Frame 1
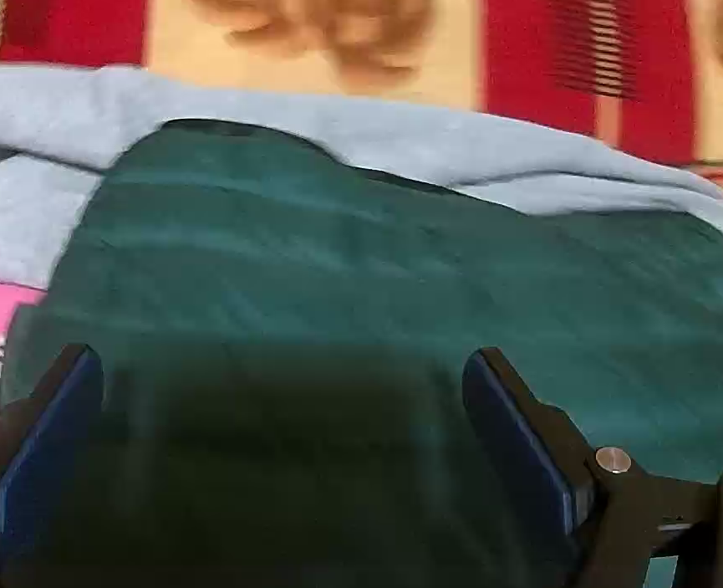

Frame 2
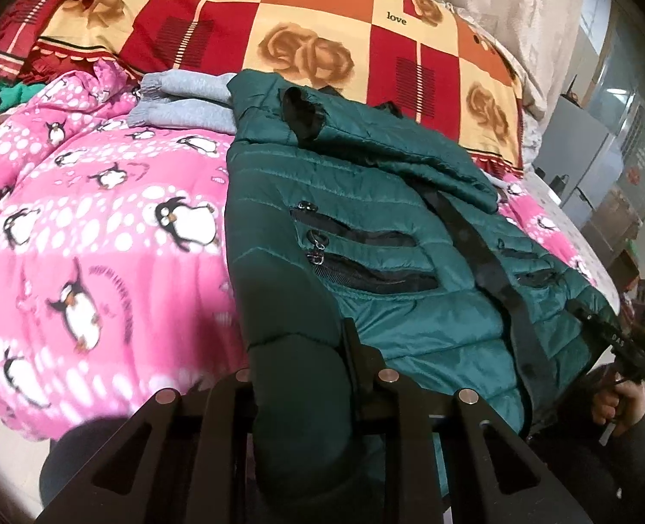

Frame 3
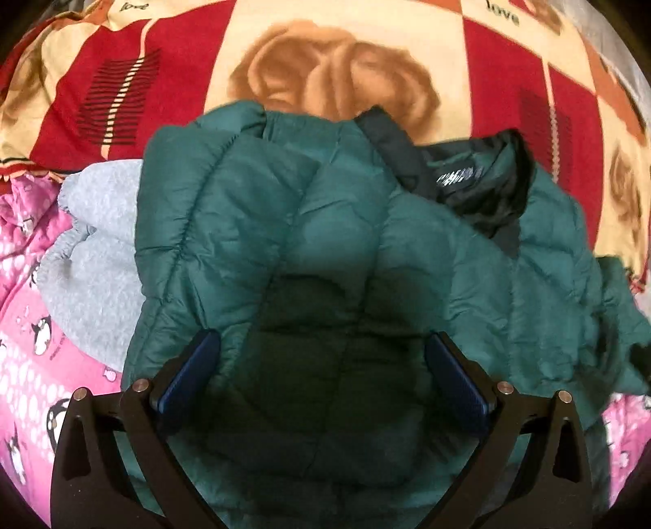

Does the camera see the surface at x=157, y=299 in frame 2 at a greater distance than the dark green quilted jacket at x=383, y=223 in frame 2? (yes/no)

no

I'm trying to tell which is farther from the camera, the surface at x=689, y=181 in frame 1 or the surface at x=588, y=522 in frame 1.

the surface at x=689, y=181 in frame 1

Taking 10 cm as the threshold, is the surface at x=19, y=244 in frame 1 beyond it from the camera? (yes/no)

yes

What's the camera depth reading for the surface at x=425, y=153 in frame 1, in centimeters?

approximately 36.8 cm

